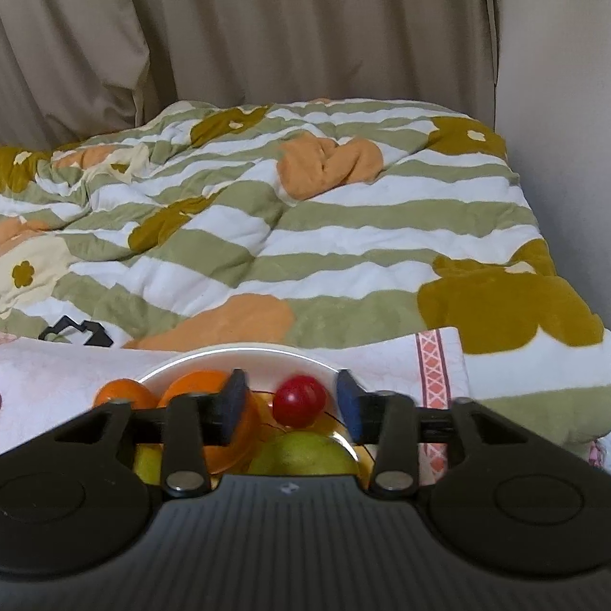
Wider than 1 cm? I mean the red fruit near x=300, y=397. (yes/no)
yes

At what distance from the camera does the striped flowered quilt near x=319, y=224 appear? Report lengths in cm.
61.6 cm

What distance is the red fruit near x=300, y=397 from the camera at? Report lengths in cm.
16.2 cm

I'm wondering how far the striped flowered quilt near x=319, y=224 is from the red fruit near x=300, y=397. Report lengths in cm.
48.7 cm

